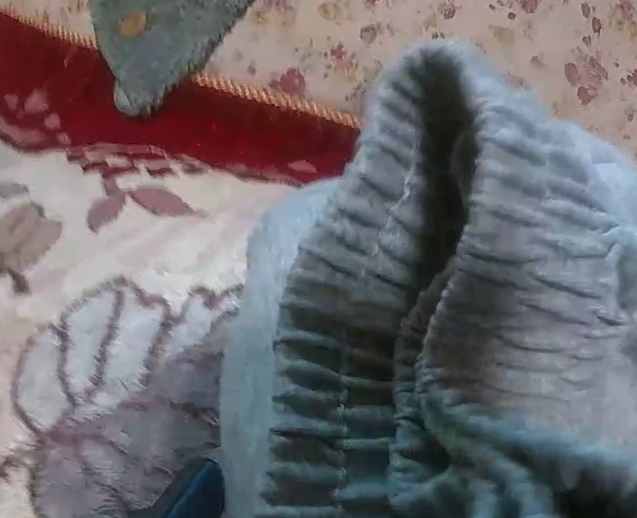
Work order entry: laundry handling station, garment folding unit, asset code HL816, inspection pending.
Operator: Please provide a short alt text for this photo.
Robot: A grey garment with a gathered elastic band lies on a floral-patterned textile.
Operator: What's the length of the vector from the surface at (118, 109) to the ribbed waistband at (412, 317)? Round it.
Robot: 0.37 m
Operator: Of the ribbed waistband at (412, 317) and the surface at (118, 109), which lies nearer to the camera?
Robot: the ribbed waistband at (412, 317)
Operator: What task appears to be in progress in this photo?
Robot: Handling or folding clothing
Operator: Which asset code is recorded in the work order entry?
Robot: HL816
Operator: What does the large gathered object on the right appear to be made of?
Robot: Soft grey fabric
